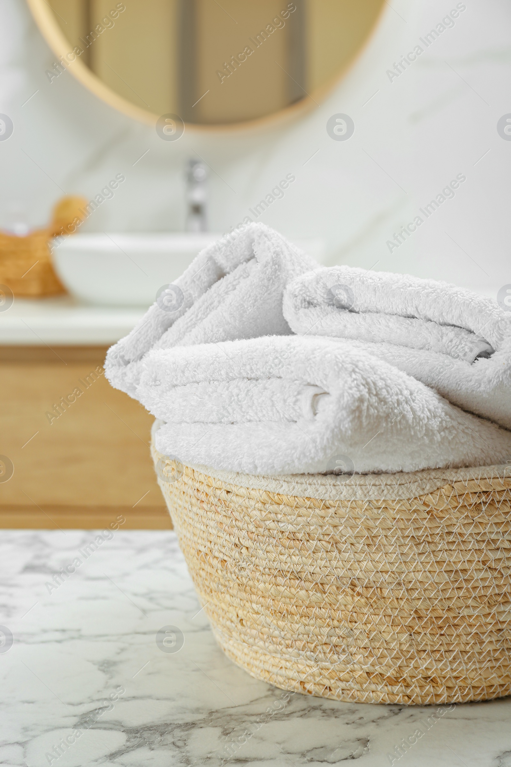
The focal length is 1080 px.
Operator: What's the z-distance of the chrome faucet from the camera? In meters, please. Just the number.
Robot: 1.78
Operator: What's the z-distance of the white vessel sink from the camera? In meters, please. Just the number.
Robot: 1.59
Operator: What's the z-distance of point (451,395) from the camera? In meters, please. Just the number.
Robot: 0.92
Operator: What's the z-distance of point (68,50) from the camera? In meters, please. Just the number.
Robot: 1.80
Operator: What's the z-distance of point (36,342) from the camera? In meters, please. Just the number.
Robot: 1.54
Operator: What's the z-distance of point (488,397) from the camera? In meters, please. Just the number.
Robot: 0.91
